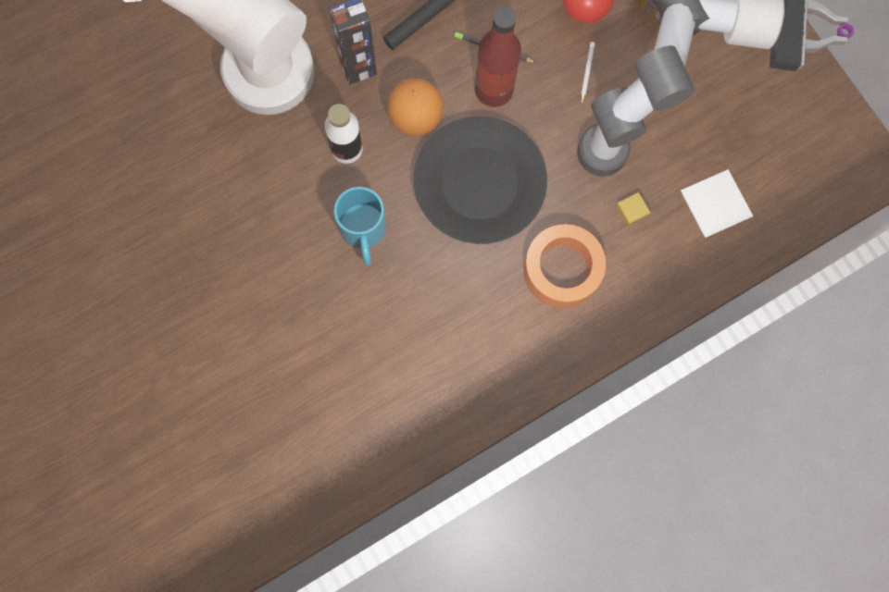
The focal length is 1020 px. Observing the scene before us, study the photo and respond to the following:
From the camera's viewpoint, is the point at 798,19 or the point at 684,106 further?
the point at 684,106

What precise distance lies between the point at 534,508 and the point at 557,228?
930 millimetres

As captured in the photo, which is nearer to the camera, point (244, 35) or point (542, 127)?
point (244, 35)

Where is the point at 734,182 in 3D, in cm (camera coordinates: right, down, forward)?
(43.8, -17.1, 153.7)

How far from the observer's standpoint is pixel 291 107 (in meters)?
1.549

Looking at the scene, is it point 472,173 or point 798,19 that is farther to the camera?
point 472,173

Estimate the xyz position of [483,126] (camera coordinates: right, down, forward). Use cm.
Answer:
(5.9, -25.6, 153.7)

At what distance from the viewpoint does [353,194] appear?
1.468 metres

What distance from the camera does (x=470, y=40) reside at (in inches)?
62.01

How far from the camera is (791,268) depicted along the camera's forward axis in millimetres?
2334

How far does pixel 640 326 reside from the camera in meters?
1.492

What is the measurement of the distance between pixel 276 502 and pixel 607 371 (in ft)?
1.665

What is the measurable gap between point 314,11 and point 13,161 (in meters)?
0.510

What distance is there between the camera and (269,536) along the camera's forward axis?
4.667ft

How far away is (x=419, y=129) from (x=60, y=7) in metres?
0.603

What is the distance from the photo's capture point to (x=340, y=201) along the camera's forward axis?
1452 millimetres

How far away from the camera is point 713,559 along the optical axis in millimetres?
2197
